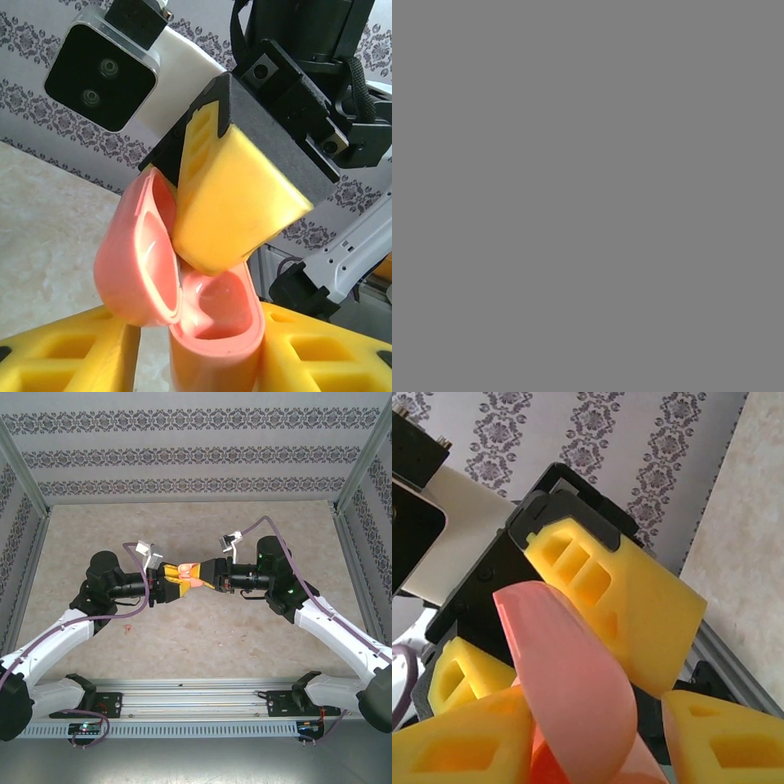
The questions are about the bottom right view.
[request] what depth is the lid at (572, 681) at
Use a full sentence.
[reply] The lid at (572, 681) has a depth from the camera of 2.9 in.
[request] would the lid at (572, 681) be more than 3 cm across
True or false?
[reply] false
